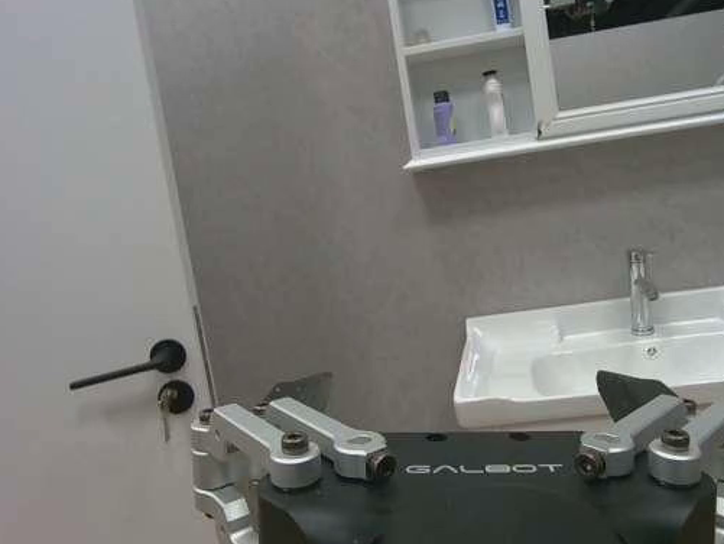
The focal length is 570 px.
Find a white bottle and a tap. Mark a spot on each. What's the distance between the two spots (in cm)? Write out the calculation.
White bottle: pixel (493, 88), depth ≈ 122.2 cm
Tap: pixel (643, 291), depth ≈ 119.2 cm
Offset in the image plane ≈ 53.4 cm
Depth offset = 122.2 − 119.2 = 3.0 cm
Straight-line distance = √(offset in the image plane² + depth offset²) = √(53.4² + 3.0²) = 53.5 cm
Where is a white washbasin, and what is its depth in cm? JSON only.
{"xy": [531, 363], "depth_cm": 117.6}
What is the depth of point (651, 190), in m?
1.291
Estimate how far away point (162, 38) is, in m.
1.357
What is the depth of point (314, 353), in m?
1.429
